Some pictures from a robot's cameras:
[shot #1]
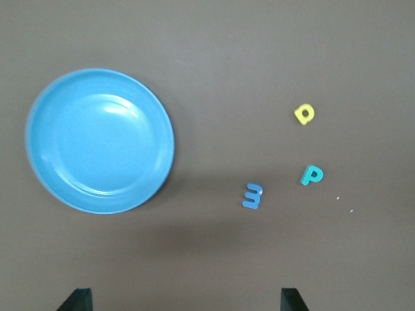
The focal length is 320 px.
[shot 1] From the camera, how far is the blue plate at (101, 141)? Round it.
about 0.45 meters
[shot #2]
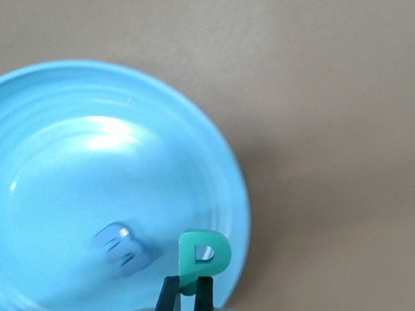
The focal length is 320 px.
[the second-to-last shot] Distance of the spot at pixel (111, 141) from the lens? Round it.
about 0.45 meters
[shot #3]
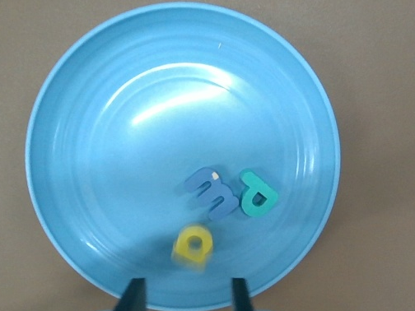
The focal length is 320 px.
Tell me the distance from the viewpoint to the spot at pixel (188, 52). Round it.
about 0.21 meters
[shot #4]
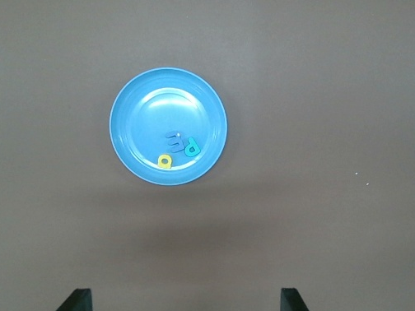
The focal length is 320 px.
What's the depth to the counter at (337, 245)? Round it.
about 0.61 meters
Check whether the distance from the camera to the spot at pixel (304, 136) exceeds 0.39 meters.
yes
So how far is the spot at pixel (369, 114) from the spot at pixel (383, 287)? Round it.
about 0.35 meters
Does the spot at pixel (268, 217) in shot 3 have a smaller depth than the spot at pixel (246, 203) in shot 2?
no
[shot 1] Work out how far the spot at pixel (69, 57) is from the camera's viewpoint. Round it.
about 0.44 meters
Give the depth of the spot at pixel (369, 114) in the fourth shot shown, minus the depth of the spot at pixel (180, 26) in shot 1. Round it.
0.14 meters
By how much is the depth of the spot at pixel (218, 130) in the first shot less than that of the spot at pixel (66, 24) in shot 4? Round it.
0.08 meters
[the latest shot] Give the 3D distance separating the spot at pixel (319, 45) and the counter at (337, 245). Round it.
about 0.37 meters
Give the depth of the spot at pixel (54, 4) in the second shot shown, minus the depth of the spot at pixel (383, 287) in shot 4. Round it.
-0.43 meters
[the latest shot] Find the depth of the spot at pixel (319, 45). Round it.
about 0.56 meters
